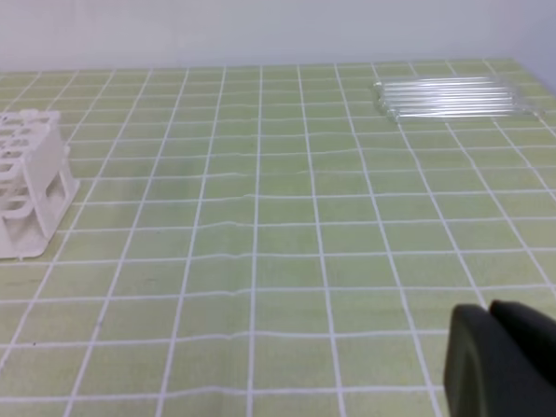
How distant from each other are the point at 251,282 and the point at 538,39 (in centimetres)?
56.5

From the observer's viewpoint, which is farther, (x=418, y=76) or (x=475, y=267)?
(x=418, y=76)

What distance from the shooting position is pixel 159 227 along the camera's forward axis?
16.82 inches

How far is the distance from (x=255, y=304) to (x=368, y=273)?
0.260 ft

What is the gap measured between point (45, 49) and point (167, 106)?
22.6cm

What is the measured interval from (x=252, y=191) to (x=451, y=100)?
0.279 m

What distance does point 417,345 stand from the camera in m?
0.321

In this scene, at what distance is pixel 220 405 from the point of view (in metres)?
0.288

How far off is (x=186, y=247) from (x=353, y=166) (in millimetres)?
177

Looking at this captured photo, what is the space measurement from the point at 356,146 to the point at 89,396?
33.4cm

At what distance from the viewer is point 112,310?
35.0 centimetres

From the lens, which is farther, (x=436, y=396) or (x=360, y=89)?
(x=360, y=89)

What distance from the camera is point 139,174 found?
498mm

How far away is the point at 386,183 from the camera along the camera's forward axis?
47.6 centimetres

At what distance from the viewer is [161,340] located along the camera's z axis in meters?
0.327

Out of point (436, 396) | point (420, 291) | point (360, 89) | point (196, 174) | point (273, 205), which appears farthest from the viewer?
point (360, 89)

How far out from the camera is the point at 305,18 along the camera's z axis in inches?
28.20

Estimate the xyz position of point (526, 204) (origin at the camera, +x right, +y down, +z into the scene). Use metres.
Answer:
(0.191, -0.003, 0.444)

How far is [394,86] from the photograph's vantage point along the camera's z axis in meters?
0.662

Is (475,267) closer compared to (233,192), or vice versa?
(475,267)

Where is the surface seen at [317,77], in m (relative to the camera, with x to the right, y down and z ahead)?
(0.048, -0.158, 0.694)

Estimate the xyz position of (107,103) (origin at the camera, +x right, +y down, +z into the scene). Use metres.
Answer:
(-0.190, -0.117, 0.638)

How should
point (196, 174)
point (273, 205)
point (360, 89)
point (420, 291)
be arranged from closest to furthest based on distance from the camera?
1. point (420, 291)
2. point (273, 205)
3. point (196, 174)
4. point (360, 89)
